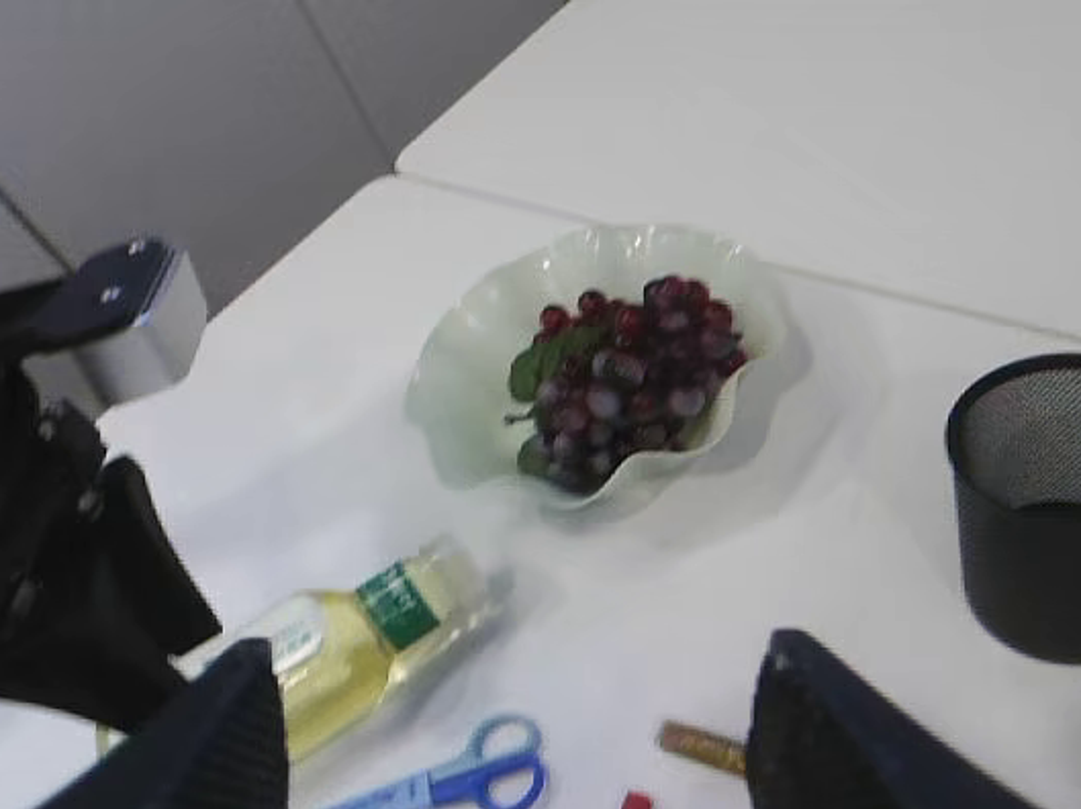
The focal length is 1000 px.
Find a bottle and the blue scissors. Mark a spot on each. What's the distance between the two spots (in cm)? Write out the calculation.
Bottle: at (346, 648), depth ~ 51.3 cm
Blue scissors: at (460, 781), depth ~ 47.4 cm
Offset in the image plane ~ 8.2 cm
Depth offset = 51.3 - 47.4 = 3.9 cm
Straight-line distance = sqrt(offset in the image plane**2 + depth offset**2) = sqrt(8.2**2 + 3.9**2) = 9.1 cm
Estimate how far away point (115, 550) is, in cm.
34.0
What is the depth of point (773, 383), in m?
0.583
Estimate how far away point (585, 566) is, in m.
0.545
